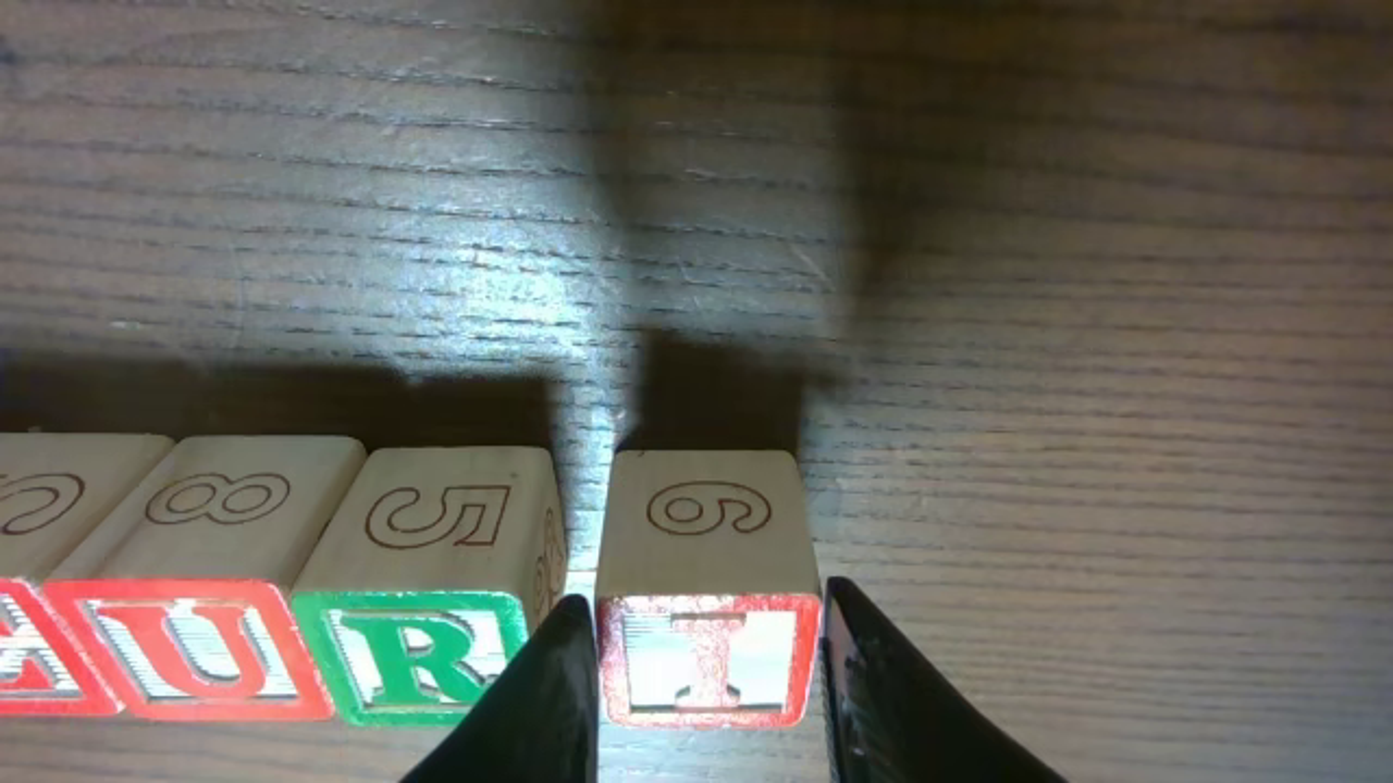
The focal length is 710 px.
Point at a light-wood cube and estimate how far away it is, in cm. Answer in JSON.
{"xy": [708, 601], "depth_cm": 9.0}
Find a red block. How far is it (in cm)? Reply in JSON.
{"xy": [201, 655], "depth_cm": 9.5}
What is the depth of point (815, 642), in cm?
9.4
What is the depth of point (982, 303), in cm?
10.1
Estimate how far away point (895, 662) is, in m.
0.07
